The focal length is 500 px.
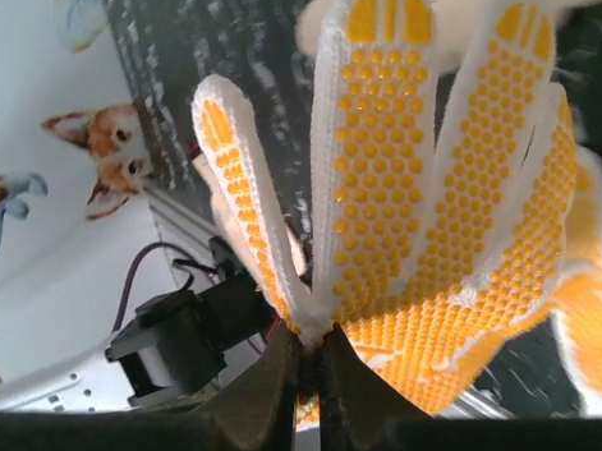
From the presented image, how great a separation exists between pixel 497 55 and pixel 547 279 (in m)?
0.070

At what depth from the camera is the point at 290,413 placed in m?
0.076

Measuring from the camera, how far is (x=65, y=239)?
0.698 meters

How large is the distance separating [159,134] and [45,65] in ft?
0.547

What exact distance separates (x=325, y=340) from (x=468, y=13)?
0.158 metres

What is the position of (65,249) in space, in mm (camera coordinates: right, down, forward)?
(-324, 34, 702)

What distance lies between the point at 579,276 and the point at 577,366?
47mm

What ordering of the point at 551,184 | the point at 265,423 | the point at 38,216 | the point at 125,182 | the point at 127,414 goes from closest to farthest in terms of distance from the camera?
the point at 127,414, the point at 265,423, the point at 551,184, the point at 38,216, the point at 125,182

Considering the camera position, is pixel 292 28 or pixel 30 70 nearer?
pixel 292 28

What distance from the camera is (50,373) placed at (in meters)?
0.436

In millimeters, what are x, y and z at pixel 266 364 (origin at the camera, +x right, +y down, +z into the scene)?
(-7, 29, 101)

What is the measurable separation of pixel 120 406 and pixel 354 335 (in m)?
0.363

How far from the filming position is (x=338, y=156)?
11.9 centimetres

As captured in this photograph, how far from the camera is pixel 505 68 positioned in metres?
0.129

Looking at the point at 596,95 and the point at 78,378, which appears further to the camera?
the point at 78,378

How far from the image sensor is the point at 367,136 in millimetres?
118

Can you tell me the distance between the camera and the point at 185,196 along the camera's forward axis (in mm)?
609

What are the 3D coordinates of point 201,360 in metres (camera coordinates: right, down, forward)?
(-0.087, 0.119, 0.435)

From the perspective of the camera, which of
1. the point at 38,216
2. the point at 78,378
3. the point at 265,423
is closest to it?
the point at 265,423

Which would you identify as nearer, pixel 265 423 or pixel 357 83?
pixel 265 423

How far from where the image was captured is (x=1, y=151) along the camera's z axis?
2.043ft

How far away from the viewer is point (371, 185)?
0.122 m

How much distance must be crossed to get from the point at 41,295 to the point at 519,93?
715 mm
